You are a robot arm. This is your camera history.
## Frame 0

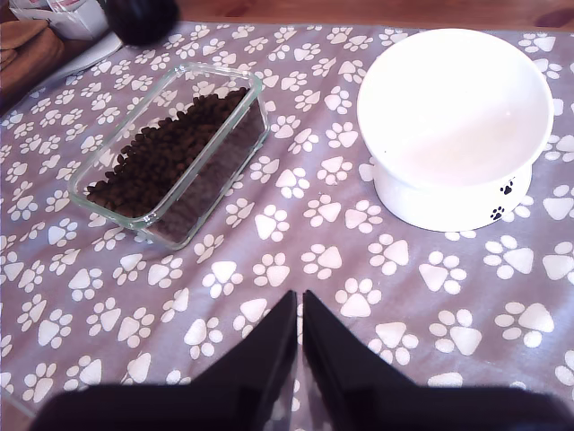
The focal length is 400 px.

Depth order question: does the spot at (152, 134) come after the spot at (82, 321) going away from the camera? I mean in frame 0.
yep

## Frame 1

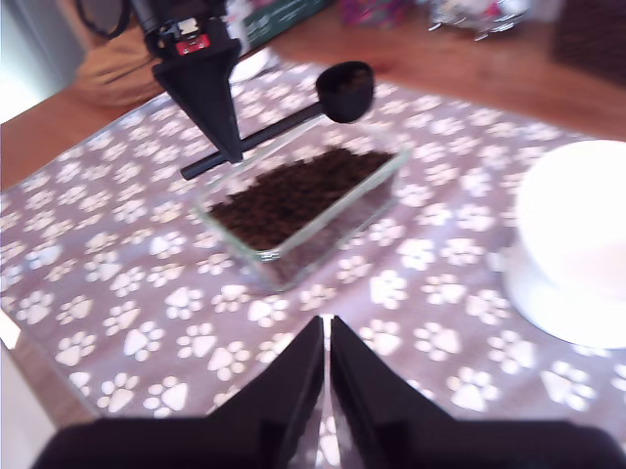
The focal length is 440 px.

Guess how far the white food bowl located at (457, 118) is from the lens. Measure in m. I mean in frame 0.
0.314 meters

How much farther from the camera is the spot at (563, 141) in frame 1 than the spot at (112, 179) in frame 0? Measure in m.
0.088 meters

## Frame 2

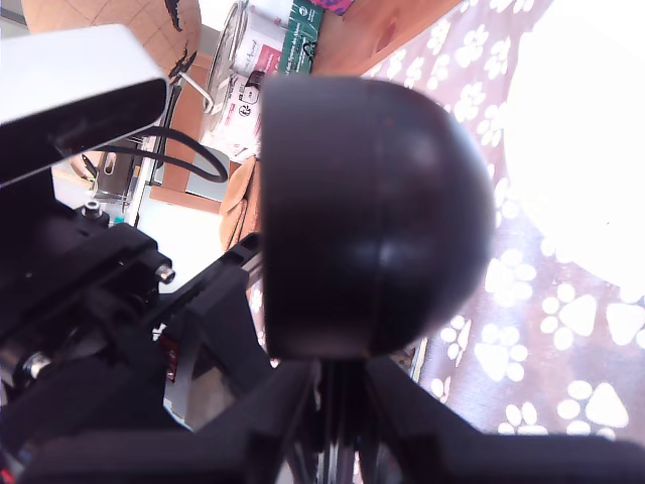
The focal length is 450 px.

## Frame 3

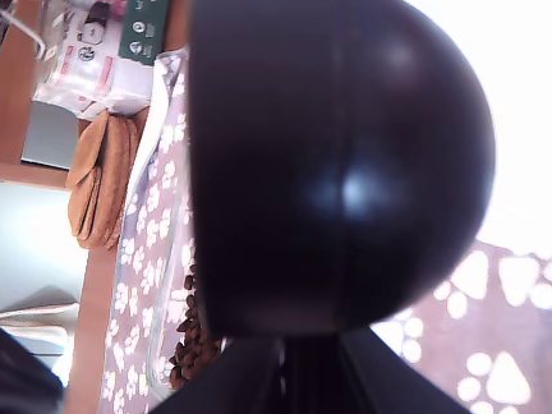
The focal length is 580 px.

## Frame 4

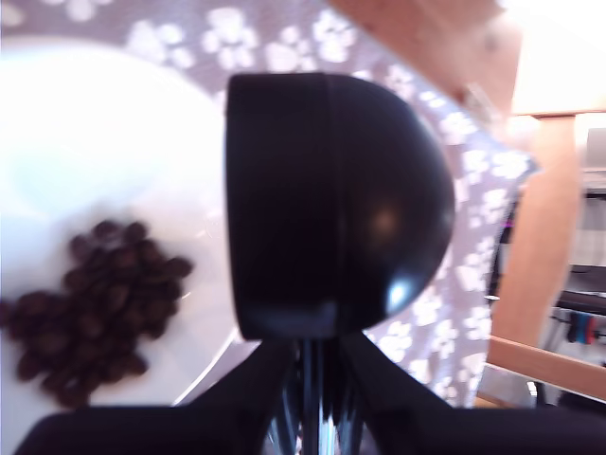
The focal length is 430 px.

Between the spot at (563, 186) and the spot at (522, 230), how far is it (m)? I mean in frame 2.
0.034 meters

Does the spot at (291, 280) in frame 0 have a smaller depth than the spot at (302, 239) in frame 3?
nope

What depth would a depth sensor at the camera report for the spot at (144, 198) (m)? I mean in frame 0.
0.358 meters

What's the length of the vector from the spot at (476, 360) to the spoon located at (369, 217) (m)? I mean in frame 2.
0.252 meters

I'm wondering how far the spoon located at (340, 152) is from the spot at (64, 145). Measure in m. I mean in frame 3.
0.990 meters

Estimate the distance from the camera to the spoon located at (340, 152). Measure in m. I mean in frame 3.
0.060 meters

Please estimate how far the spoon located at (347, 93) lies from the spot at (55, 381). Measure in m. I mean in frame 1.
0.329 meters

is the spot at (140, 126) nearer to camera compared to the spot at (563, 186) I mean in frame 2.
yep

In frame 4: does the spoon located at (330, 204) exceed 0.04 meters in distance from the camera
yep

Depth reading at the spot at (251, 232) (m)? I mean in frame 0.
0.357 meters

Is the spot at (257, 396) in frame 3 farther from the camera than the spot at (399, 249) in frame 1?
nope

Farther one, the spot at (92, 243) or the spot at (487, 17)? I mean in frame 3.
the spot at (92, 243)

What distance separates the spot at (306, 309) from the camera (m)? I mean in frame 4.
0.064 meters

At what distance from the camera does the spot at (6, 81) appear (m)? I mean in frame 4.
0.140 meters

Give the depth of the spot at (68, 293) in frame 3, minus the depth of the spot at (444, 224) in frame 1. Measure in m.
1.658 meters

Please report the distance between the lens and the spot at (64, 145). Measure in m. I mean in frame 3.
0.977 meters

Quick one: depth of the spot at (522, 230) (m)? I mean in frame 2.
0.278 meters

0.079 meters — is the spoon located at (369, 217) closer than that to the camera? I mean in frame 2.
yep

